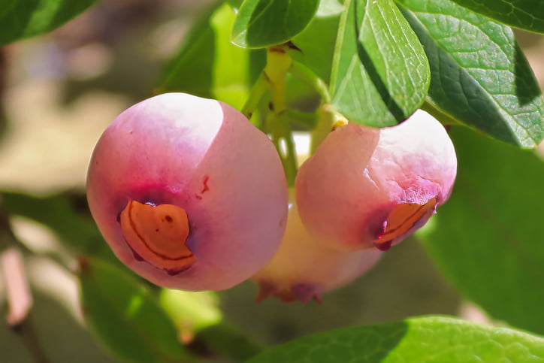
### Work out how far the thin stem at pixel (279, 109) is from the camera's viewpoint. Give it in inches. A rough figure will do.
approx. 3 in

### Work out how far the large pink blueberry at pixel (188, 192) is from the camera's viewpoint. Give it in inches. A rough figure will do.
approx. 2 in

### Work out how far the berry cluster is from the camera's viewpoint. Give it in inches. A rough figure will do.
approx. 2 in

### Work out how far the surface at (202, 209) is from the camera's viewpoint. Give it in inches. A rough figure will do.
approx. 2 in

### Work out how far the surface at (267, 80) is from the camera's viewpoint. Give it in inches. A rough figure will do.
approx. 3 in

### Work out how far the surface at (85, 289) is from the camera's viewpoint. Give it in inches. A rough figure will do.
approx. 4 in

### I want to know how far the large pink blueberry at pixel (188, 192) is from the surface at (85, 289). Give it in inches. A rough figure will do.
approx. 2 in

